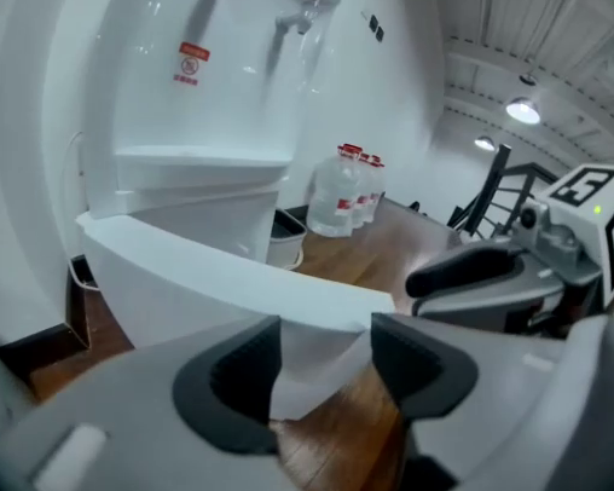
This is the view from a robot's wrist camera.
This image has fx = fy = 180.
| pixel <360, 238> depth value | 113 cm |
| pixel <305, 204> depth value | 108 cm |
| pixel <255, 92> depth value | 19 cm |
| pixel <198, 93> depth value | 14 cm |
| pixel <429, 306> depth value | 11 cm |
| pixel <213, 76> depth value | 14 cm |
